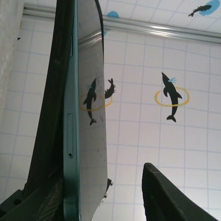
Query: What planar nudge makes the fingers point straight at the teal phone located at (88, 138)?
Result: Left 10 millimetres / up 12 millimetres
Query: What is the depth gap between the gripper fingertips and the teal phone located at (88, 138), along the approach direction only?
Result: About 15 millimetres
